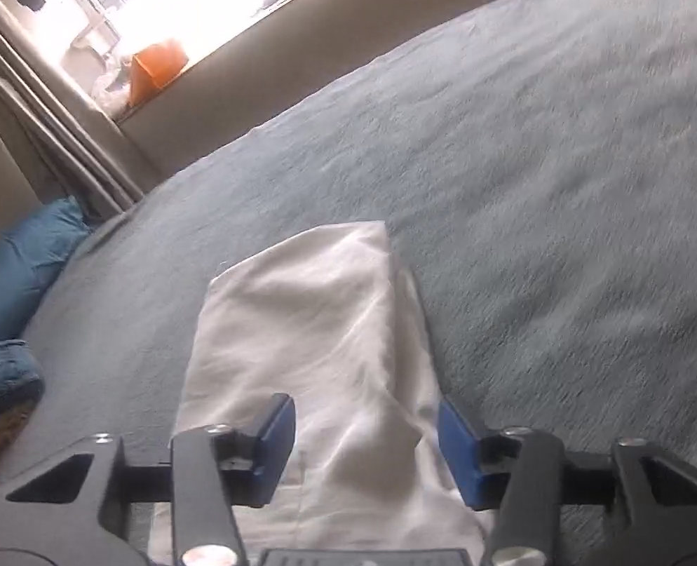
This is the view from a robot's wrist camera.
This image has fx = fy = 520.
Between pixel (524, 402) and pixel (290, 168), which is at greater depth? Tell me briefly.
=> Farther: pixel (290, 168)
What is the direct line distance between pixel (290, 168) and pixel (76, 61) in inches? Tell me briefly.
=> roughly 77.9 inches
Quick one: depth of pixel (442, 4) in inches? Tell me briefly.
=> Roughly 53.3 inches from the viewpoint.
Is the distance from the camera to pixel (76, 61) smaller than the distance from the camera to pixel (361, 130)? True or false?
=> false
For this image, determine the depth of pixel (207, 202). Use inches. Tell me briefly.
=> 30.2 inches.
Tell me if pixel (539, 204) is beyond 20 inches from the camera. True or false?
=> false
